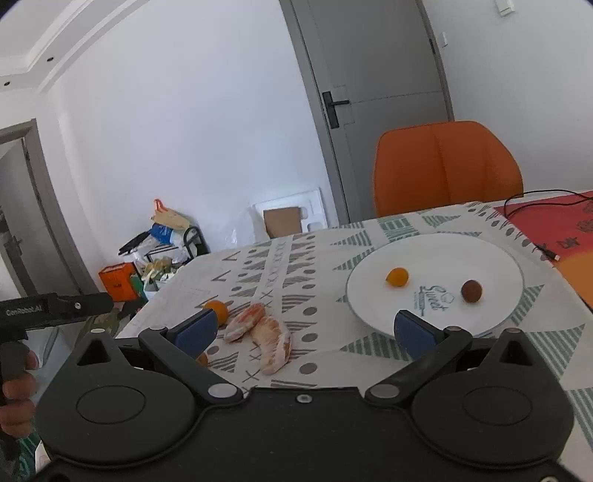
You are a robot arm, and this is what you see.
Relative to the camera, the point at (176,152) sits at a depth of 174 cm.
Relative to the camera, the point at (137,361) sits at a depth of 7 cm.
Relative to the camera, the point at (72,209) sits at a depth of 194 cm.
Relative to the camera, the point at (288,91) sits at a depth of 152 cm.
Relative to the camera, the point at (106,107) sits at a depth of 160 cm.
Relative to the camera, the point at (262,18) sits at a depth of 130 cm.
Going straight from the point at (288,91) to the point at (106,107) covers 151 cm.
